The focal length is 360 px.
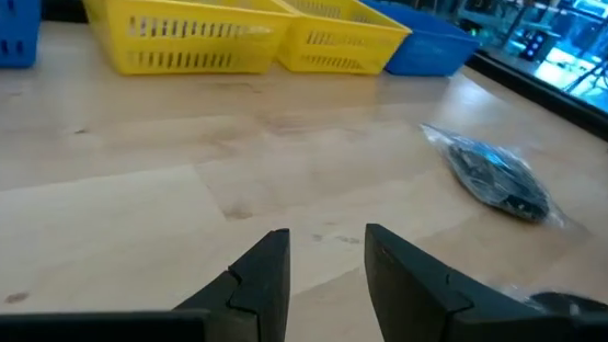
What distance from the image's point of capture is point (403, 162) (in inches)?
10.64

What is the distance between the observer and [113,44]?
0.796 feet

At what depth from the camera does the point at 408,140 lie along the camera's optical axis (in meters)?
0.302

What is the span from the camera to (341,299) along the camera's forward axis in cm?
16.2

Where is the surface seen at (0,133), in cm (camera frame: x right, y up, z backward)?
(-16.0, 2.0, -18.0)

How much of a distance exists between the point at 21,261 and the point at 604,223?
1.245 ft

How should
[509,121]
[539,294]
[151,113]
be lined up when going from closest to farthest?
[539,294]
[151,113]
[509,121]

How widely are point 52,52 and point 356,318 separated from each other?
0.283 m

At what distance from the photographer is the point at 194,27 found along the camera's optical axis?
26.0 centimetres

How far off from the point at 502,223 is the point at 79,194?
25.5cm

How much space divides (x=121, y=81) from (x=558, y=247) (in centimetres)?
32.4

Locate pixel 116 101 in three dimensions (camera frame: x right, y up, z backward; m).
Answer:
(-0.125, 0.046, -0.231)

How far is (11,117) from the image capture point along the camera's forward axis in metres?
0.192

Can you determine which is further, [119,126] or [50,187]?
[119,126]

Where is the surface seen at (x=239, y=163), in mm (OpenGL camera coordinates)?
(-40, 4, -216)

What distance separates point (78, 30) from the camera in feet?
0.991

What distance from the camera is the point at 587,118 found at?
0.478 m

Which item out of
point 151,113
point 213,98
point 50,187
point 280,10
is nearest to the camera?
point 50,187

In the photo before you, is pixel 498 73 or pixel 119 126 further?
pixel 498 73

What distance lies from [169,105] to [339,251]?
0.155 meters

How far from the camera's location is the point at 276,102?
290 millimetres

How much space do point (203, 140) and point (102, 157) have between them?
59mm

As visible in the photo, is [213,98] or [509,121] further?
[509,121]
